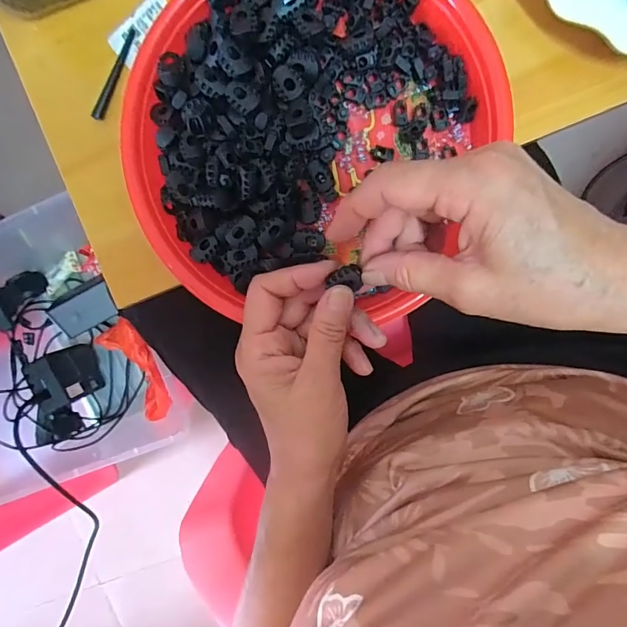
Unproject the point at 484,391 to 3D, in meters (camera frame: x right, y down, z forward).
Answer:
(0.121, 0.055, 0.301)

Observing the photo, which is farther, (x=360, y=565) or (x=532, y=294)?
(x=360, y=565)

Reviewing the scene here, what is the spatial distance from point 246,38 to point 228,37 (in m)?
0.010

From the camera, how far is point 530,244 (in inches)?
6.62

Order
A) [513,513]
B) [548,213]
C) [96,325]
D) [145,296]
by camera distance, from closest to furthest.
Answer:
[548,213] → [513,513] → [145,296] → [96,325]

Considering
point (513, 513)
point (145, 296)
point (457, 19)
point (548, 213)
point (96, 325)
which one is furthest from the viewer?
point (96, 325)

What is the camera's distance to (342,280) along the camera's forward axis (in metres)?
0.236

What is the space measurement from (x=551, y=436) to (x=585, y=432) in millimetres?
18

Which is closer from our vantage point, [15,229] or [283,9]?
[283,9]

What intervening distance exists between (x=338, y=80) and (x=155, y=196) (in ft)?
0.471

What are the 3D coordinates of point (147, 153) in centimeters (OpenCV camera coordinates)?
(-11.0, -10.6, 28.3)

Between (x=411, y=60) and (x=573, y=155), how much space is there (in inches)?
26.39

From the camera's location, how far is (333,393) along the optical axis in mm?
230

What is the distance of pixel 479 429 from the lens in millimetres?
262

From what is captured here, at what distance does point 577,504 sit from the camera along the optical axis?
0.639 feet

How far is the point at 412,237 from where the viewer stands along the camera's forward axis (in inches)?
8.99

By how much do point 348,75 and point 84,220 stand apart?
0.692 ft

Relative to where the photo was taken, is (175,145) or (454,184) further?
(175,145)

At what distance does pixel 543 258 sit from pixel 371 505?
19.2cm

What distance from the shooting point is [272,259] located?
0.283 meters

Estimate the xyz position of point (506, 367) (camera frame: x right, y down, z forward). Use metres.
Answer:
(0.148, 0.041, 0.327)

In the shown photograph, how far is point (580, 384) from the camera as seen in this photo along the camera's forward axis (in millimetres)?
284

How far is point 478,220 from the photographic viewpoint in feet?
0.567
